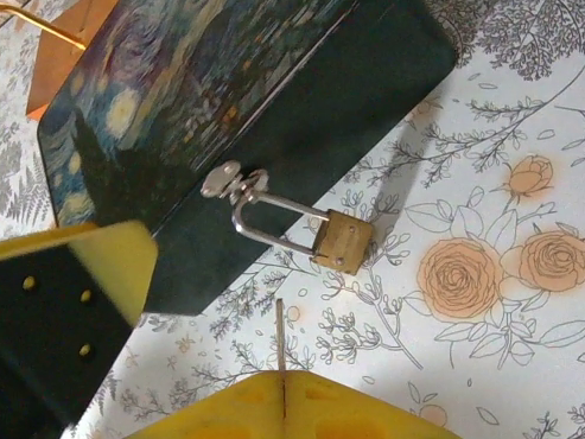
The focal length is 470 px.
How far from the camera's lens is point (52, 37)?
54.0 cm

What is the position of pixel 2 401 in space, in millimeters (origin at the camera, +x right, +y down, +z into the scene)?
(-88, 55, 137)

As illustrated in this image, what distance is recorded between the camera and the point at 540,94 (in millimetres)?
218

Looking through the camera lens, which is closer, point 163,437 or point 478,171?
point 163,437

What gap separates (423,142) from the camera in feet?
0.814

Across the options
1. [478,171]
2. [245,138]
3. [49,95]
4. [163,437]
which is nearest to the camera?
[163,437]

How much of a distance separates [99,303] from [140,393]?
0.731ft

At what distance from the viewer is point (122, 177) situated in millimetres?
258

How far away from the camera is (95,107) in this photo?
0.296 metres

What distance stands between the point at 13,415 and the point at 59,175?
8.02 inches

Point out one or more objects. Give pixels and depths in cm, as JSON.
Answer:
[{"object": "small brass-coloured padlock", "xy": [344, 242], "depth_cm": 23.9}]

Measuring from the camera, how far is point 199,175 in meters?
0.217

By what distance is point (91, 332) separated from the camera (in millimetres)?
147

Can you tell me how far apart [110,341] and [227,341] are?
0.156m

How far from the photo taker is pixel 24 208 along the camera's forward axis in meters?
0.530

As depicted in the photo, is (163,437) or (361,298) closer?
(163,437)

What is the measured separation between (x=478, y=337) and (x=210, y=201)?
140 millimetres

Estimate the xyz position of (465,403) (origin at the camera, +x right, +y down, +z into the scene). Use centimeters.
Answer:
(7.7, 8.3, 20.9)
